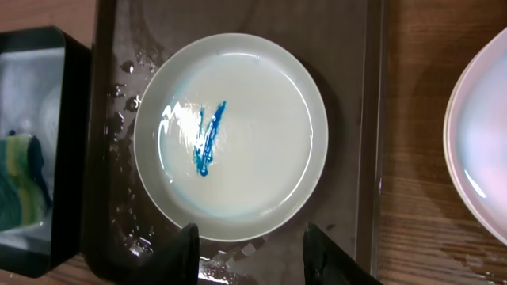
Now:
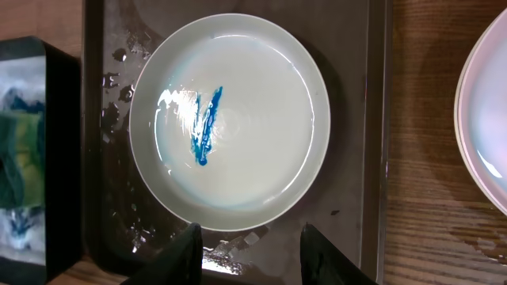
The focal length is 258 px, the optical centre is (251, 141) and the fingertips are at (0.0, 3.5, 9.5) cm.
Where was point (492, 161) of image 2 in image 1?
[478, 180]
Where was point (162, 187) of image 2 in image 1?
[162, 194]
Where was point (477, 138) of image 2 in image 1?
[464, 157]
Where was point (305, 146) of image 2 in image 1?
[303, 161]
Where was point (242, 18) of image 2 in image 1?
[246, 38]
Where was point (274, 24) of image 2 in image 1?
[276, 44]
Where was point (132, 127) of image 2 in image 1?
[137, 135]
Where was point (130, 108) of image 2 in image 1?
[135, 118]
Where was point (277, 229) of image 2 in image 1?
[274, 242]
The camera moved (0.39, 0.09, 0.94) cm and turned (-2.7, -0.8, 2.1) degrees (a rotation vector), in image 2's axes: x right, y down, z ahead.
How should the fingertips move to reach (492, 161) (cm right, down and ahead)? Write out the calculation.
Same point in image 1: (478, 180)
Lens distortion: small
Without the rotation = (478, 180) rotated by (2.7, 0.8, -2.1) degrees = (484, 160)
Disparity in x = 484 - 492 = -8 px, too small to triangulate
Depth by eye ≈ 17.5 cm
Right of the camera ≈ 16.6 cm
Down from the camera ≈ 1.3 cm
From the fingertips = (right, down, depth) - fingertips = (16.6, 1.3, 17.5) - (0.0, 3.5, 9.5) = (16.6, -2.2, 8.0) cm
Between the fingers? no
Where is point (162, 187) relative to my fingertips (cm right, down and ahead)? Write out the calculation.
Same point in image 1: (162, 194)
Lens distortion: small
Without the rotation = (162, 194) rotated by (2.7, 0.8, -2.1) degrees = (169, 184)
Disparity in x = 169 - 162 = 7 px, too small to triangulate
Depth by eye ≈ 25.0 cm
Right of the camera = (x - centre x) · depth / focal length = (162 - 251) · 25.0 / 258 = -8.6 cm
Down from the camera = (y - centre y) · depth / focal length = (187 - 141) · 25.0 / 258 = 4.5 cm
From the fingertips = (right, down, depth) - fingertips = (-8.6, 4.5, 25.0) - (0.0, 3.5, 9.5) = (-8.6, 1.0, 15.5) cm
Between the fingers? no
